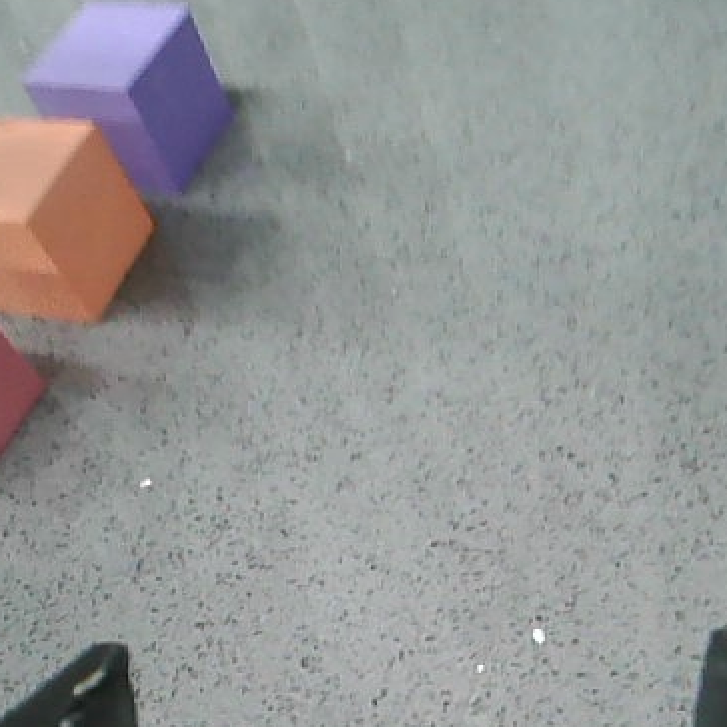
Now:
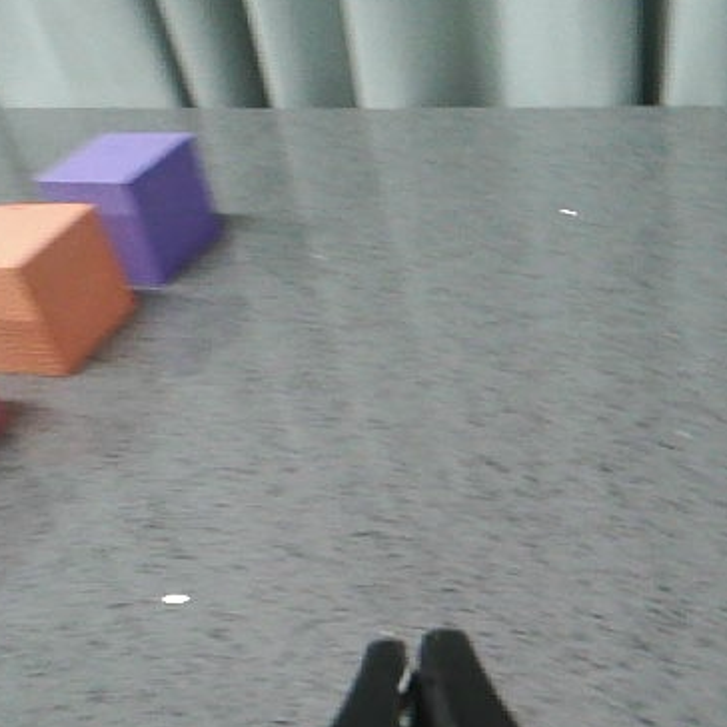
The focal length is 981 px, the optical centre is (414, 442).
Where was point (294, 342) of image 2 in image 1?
[338, 281]
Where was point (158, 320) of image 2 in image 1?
[184, 245]
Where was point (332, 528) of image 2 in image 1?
[409, 534]
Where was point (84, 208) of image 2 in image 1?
[86, 129]
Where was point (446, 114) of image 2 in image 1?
out of view
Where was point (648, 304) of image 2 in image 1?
[726, 238]
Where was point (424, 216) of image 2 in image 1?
[463, 98]
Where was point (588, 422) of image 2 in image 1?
[668, 403]
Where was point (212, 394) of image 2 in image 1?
[258, 351]
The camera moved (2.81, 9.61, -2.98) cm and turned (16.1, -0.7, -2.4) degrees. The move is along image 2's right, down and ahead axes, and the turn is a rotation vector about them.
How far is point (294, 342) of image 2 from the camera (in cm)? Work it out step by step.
In image 1: (338, 281)
Lens distortion: small
With the camera's turn undone = (338, 281) rotated by (-16.1, 0.7, 2.4) degrees = (352, 556)
Shift in y = 556 − 342 = 214 px
Pixels from centre = 556 − 442 = 114 px
Depth = (focal length × move down − pixels from centre × move ahead) ÷ shift = (981 × 9.61 − 114 × (-2.98)) ÷ 214 = (9427.41 − (-339.72)) ÷ 214 = 9767.13 ÷ 214 = 45.6 cm
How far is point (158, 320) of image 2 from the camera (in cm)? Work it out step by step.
In image 1: (184, 245)
Lens distortion: small
With the camera's turn undone = (184, 245) rotated by (-16.1, 0.7, 2.4) degrees = (203, 515)
Shift in y = 515 − 320 = 195 px
Pixels from centre = 515 − 442 = 73 px
Depth = (focal length × move down − pixels from centre × move ahead) ÷ shift = (981 × 9.61 − 73 × (-2.98)) ÷ 195 = (9427.41 − (-217.54)) ÷ 195 = 9644.95 ÷ 195 = 49.5 cm
